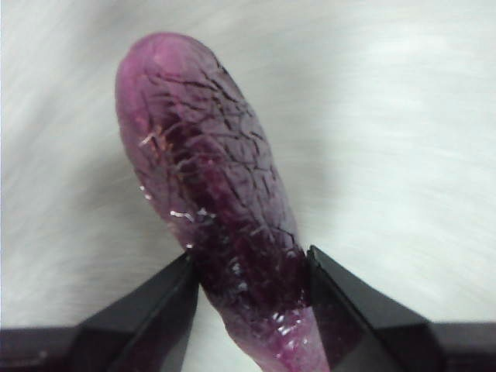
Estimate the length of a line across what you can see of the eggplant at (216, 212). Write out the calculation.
True size ≈ 3.8 cm
Endpoints: (171, 231), (282, 185)
Apparent size = sqrt((282 - 171)^2 + (231 - 185)^2) = 120 px
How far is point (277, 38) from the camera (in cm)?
18.7
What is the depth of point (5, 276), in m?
0.139
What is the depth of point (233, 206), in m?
0.101
